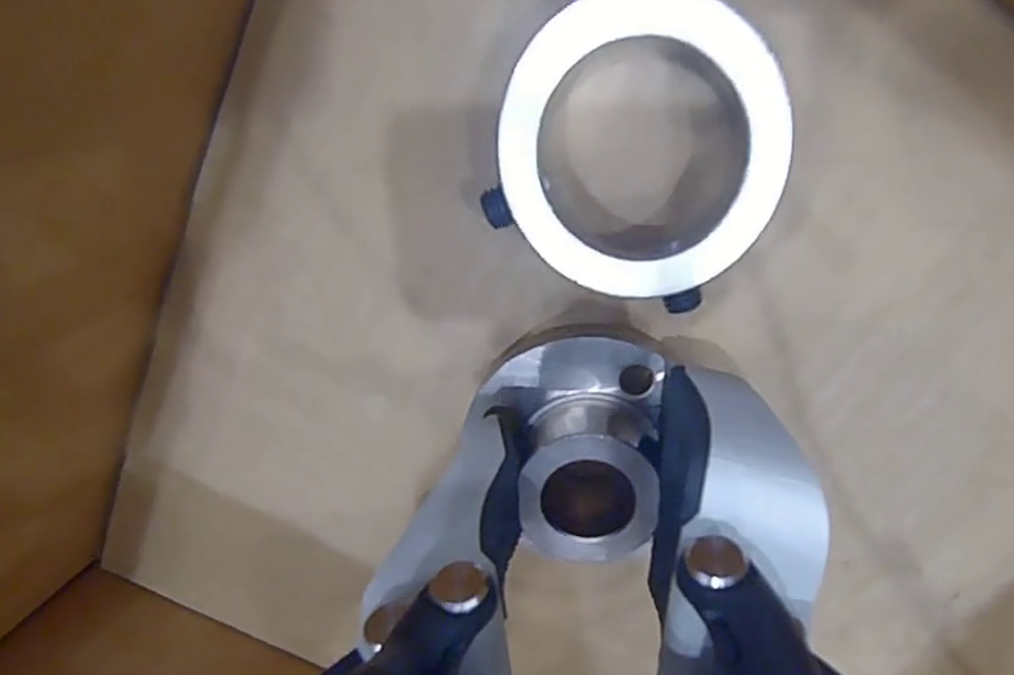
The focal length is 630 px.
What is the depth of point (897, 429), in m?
0.14
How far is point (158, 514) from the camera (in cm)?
16.1
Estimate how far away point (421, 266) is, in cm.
12.8
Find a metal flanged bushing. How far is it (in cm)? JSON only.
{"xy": [621, 12], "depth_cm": 9.5}
